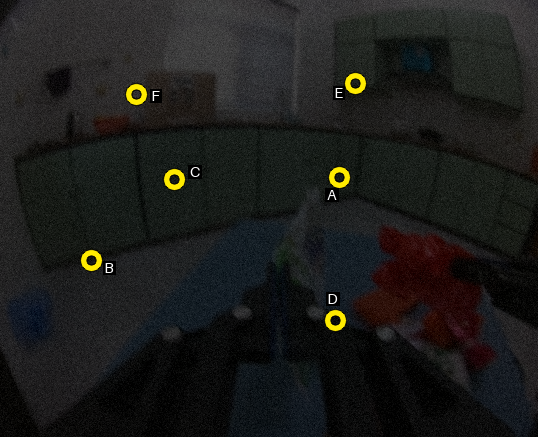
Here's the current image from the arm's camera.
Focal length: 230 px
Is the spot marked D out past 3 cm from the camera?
Yep
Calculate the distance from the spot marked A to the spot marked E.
They're about 123.3 cm apart.
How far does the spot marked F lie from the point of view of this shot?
Roughly 132.9 cm from the viewpoint.
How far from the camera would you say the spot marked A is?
I'd estimate 220.5 cm.
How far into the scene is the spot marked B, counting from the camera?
That's 116.3 cm.
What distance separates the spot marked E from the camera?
218.9 cm or so.
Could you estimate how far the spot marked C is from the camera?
Somewhere near 131.8 cm.
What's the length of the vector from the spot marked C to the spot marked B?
My estimate is 82.7 cm.
